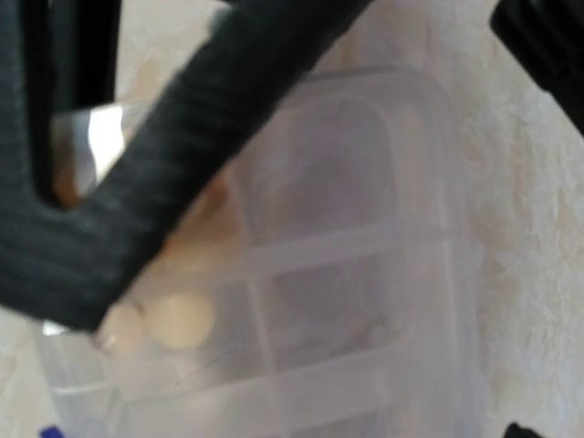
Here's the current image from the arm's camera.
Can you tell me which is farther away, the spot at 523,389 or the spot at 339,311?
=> spot at 523,389
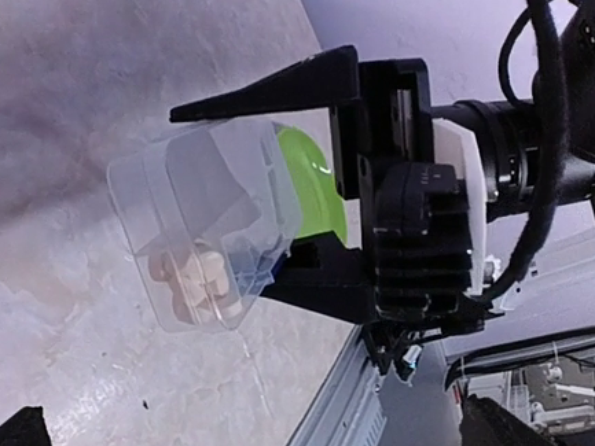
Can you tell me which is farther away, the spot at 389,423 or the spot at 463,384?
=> spot at 463,384
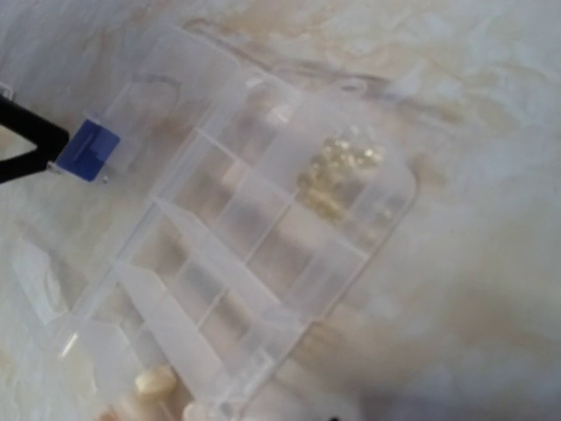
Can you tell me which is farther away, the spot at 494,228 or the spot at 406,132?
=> spot at 406,132
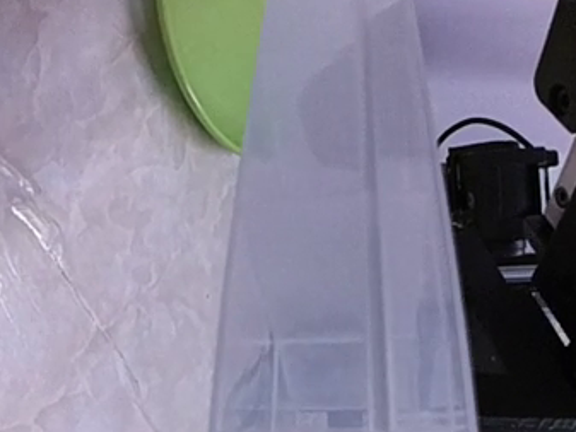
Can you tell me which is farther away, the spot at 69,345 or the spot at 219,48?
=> spot at 219,48
